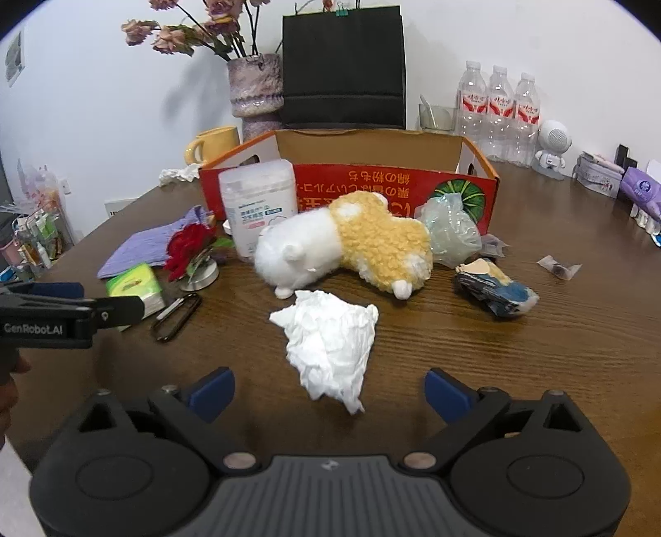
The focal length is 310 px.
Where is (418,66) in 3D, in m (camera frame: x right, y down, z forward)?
(0.198, -0.522, 0.528)

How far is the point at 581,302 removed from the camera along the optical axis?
21.6 cm

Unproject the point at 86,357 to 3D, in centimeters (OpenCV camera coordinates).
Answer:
(-21.1, 5.1, 19.9)

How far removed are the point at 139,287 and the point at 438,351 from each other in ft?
0.813

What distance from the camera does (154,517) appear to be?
0.114 feet

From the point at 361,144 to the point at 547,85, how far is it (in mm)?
500

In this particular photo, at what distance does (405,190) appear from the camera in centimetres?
27.9

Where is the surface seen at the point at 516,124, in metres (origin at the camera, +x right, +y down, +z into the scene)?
(0.401, -0.376, 0.498)

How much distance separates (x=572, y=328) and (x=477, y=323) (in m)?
0.092

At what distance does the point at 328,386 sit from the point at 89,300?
0.146m

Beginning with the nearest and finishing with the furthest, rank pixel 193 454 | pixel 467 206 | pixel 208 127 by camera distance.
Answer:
pixel 193 454
pixel 467 206
pixel 208 127

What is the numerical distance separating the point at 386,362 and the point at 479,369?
0.205 ft

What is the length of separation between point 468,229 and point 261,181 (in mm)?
176

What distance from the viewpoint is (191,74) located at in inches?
25.67

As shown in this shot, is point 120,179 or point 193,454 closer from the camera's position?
point 193,454

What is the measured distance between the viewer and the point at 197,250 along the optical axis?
0.239 meters

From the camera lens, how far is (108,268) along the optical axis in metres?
0.289

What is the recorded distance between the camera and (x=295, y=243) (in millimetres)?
216

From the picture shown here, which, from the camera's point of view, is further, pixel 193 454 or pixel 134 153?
pixel 134 153

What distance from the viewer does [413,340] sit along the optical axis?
20.1 cm

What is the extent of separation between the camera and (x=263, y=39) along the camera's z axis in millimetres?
558

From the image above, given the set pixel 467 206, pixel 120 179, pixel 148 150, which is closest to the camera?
pixel 467 206

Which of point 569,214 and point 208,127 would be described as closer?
point 569,214
